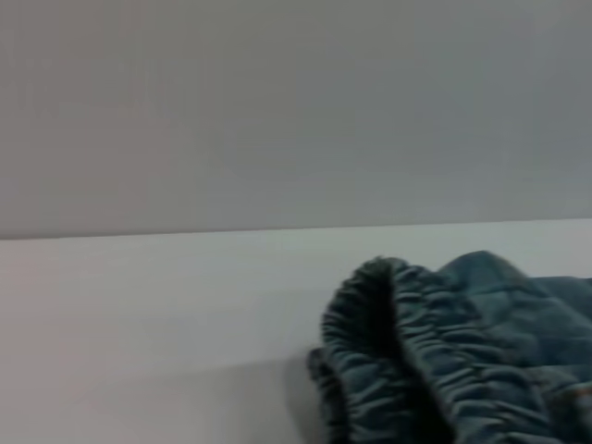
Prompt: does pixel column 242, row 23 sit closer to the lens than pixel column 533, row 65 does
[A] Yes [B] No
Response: A

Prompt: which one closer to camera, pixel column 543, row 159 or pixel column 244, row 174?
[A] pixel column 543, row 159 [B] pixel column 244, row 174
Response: B

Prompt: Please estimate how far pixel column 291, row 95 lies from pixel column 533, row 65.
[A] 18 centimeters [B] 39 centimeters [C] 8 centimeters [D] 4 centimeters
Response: A

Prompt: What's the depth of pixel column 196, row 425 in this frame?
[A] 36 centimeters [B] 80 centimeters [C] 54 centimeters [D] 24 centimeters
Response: D

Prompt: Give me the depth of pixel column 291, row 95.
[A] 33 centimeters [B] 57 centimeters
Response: A

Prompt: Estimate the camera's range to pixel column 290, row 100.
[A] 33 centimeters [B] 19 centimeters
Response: A

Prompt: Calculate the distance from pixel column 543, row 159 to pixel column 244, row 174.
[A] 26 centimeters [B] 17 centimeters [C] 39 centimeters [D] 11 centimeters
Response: A

